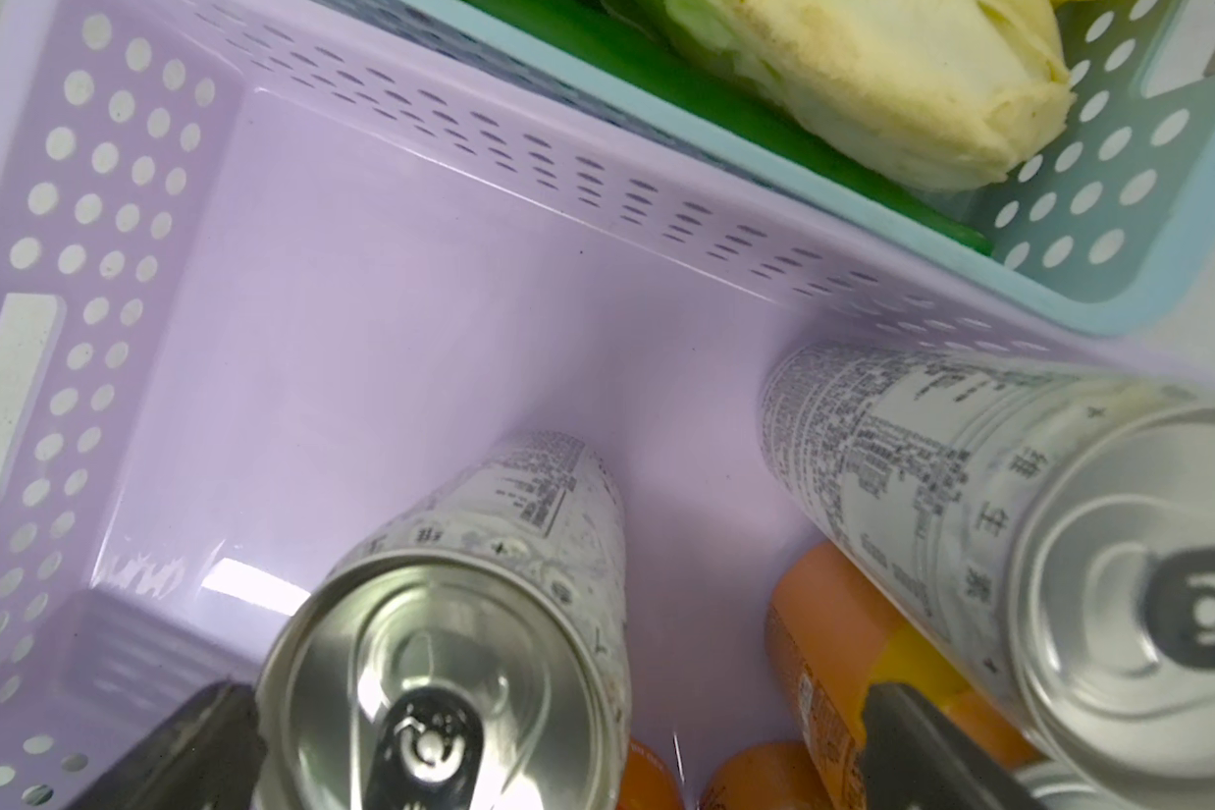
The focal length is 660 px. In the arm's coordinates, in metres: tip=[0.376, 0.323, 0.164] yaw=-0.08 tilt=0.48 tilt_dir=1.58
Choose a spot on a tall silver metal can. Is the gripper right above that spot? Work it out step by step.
Tall silver metal can: pixel (448, 732)
Spot straight below the gripper: (567, 717)
Offset right in the picture ≈ -0.017 m
Offset up in the picture ≈ -0.001 m
Picture right, in the arm's axes = (cos(yaw), sin(yaw)) = (cos(-0.08), sin(-0.08)) = (0.997, -0.080)
Picture up, in the arm's axes = (-sin(yaw), cos(yaw)) = (0.080, 0.997)
Move = offset right · picture right + offset up · picture up = -0.017 · (0.997, -0.080) + (-0.001) · (0.080, 0.997) = (-0.017, 0.000) m
Target = tip + move = (0.376, 0.323) + (-0.017, 0.000) = (0.359, 0.323) m
Length of the move = √((-0.017)² + 0.000²) = 0.017 m
Lined up (within 0.02 m)? 0.017 < 0.02, so yes
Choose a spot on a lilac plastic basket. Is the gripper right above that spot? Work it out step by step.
Lilac plastic basket: pixel (51, 325)
Spot straight below the gripper: (567, 717)
Offset right in the picture ≈ -0.162 m
Offset up in the picture ≈ 0.057 m
Picture right, in the arm's axes = (cos(yaw), sin(yaw)) = (cos(-0.08), sin(-0.08)) = (0.997, -0.080)
Picture up, in the arm's axes = (-sin(yaw), cos(yaw)) = (0.080, 0.997)
Move = offset right · picture right + offset up · picture up = -0.162 · (0.997, -0.080) + 0.057 · (0.080, 0.997) = (-0.157, 0.070) m
Target = tip + move = (0.376, 0.323) + (-0.157, 0.070) = (0.219, 0.393) m
Length of the move = √((-0.157)² + 0.070²) = 0.172 m
Lined up (within 0.02 m)? 0.172 ≥ 0.02, so no
